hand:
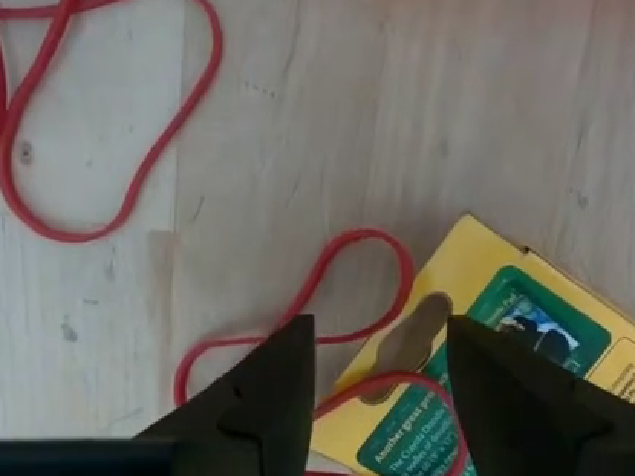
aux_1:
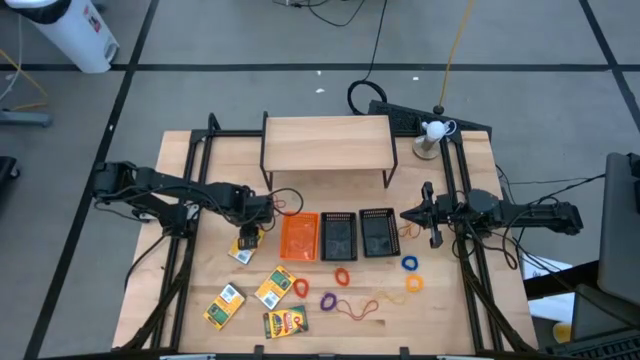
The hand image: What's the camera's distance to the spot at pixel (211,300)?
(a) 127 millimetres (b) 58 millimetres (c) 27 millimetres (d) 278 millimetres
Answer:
a
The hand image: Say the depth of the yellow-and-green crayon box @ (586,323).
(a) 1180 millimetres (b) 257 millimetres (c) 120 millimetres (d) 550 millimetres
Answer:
c
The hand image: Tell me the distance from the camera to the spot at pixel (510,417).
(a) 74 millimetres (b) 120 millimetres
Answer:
a
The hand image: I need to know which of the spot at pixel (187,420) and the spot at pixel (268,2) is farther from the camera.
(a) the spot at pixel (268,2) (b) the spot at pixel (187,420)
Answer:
a
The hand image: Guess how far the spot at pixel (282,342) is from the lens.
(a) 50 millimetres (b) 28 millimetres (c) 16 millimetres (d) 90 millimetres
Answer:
d
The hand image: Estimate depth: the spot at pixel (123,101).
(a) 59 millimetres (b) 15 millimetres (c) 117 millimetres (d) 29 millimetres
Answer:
c
